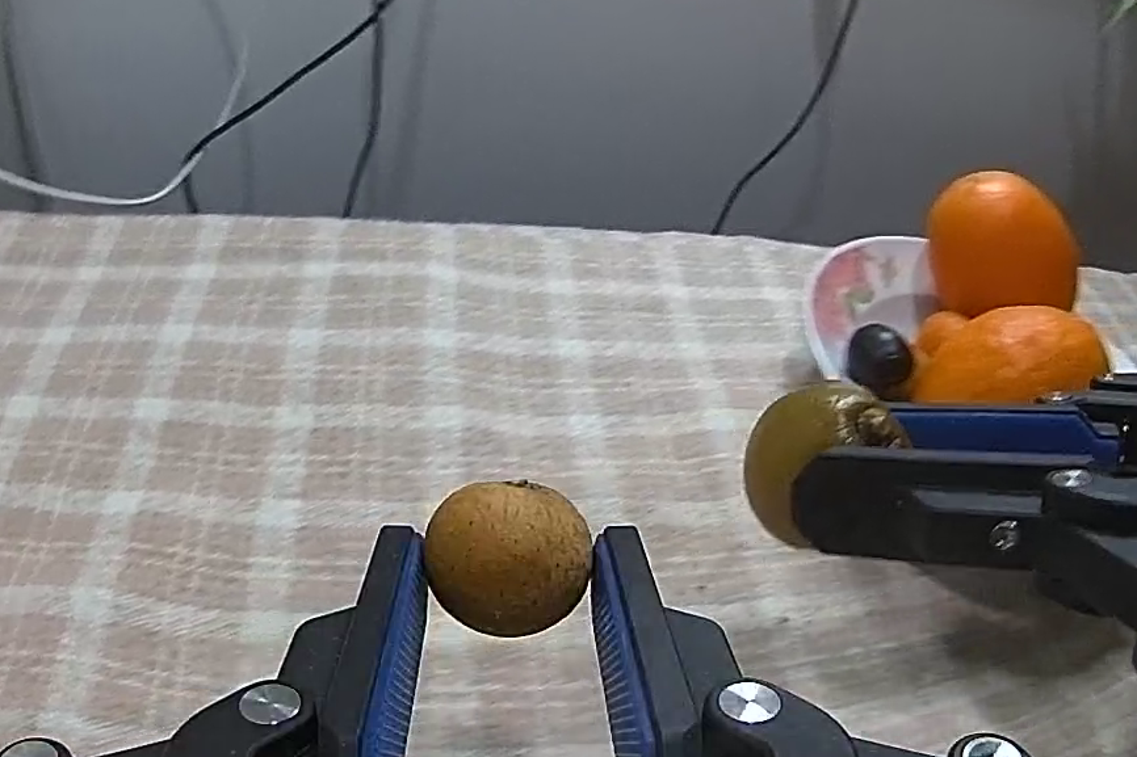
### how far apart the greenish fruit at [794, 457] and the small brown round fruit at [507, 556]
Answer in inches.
2.4

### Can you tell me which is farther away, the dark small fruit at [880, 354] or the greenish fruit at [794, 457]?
dark small fruit

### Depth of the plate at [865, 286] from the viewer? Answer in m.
0.317

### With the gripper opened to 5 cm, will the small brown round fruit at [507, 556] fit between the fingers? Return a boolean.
true

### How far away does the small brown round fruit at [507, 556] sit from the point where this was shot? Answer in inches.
4.3

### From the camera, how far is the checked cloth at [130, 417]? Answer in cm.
24.5

